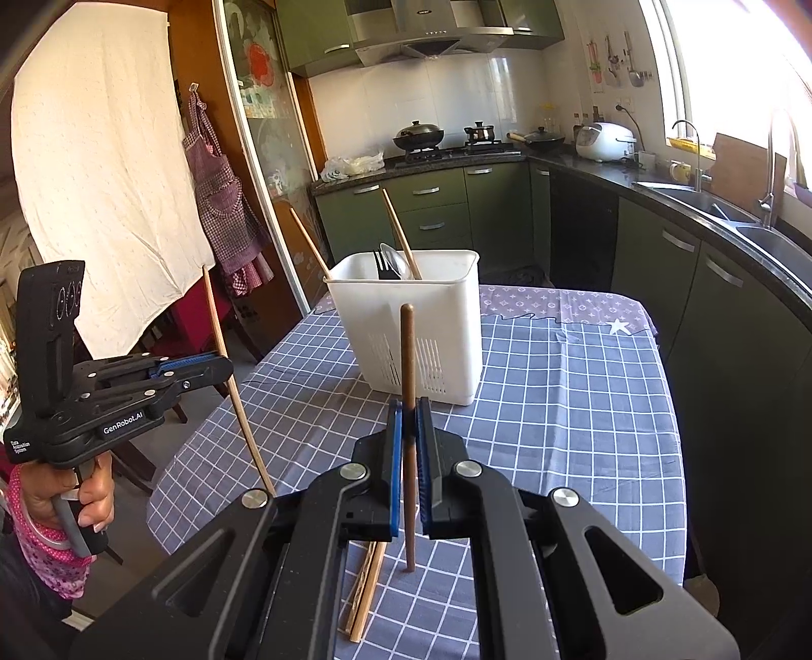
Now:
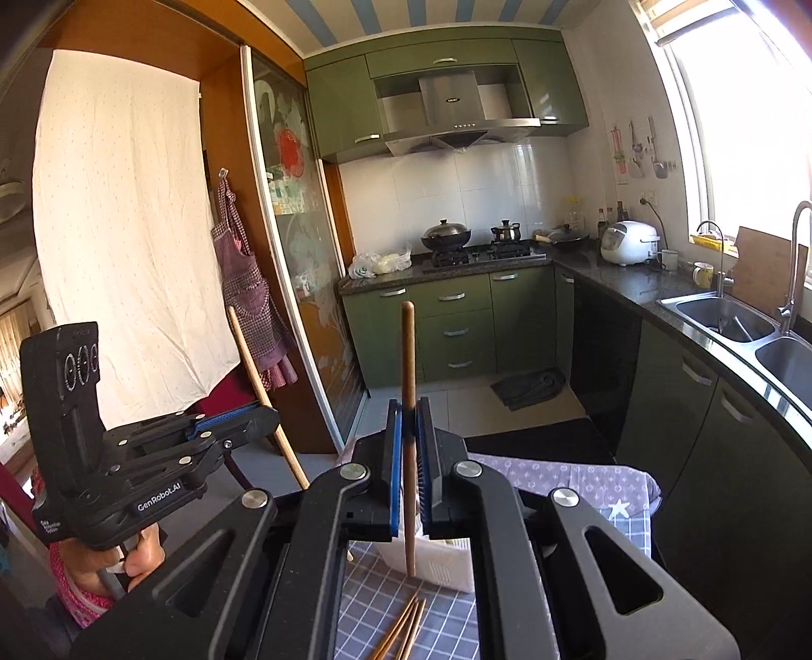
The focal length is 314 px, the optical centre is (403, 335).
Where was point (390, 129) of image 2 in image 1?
[360, 38]
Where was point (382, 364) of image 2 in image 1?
hidden
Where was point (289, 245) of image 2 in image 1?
[260, 146]
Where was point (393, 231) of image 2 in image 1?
[364, 136]
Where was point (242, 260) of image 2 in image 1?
[214, 162]
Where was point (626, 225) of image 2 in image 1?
[601, 124]
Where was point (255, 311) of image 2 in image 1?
[228, 210]
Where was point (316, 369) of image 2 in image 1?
[292, 264]
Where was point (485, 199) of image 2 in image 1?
[458, 104]
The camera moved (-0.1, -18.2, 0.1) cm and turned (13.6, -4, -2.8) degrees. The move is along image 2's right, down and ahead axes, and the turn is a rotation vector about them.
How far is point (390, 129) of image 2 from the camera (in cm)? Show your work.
Same point in image 1: (360, 38)
Lens distortion: too large to triangulate
Estimated depth ≈ 184.7 cm
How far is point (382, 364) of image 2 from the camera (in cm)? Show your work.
Same point in image 1: hidden, so can't triangulate
Estimated depth ≈ 199.7 cm
